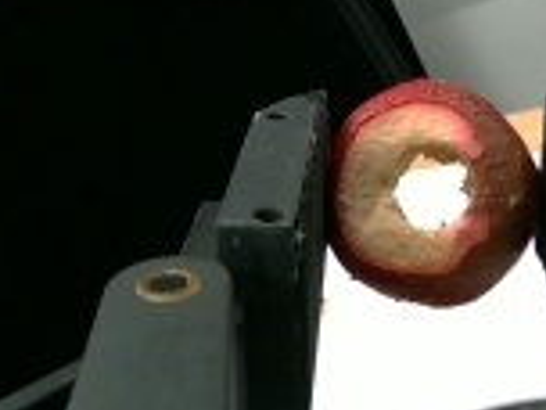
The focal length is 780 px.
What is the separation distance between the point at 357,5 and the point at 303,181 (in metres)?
1.547

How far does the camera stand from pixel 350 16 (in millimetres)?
1560

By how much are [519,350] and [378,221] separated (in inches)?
9.93

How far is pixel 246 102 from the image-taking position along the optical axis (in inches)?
63.38

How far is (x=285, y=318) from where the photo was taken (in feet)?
0.256

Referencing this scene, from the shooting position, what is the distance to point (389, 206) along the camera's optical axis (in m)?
0.106

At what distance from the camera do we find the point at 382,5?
1.600 m

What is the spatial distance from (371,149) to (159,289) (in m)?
0.043

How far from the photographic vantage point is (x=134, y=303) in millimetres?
72

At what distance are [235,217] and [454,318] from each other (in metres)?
0.325

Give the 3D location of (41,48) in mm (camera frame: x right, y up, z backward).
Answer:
(-400, 276, -1405)

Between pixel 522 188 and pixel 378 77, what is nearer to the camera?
pixel 522 188

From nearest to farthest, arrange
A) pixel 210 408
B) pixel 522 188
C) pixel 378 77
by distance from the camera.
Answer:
1. pixel 210 408
2. pixel 522 188
3. pixel 378 77

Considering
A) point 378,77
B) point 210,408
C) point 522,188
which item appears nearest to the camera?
point 210,408

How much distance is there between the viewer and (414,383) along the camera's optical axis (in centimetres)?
36.3

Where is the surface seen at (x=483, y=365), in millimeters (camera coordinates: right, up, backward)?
(92, -70, -340)

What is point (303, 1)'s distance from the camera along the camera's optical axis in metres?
1.580

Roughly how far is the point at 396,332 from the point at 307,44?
132.6 centimetres

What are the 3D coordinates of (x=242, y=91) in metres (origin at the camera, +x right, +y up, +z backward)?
(-0.058, 0.233, -1.607)

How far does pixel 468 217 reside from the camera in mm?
102

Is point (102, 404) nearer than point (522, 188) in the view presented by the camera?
Yes

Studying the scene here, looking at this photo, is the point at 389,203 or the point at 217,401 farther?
the point at 389,203

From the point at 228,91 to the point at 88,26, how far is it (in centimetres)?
30.0
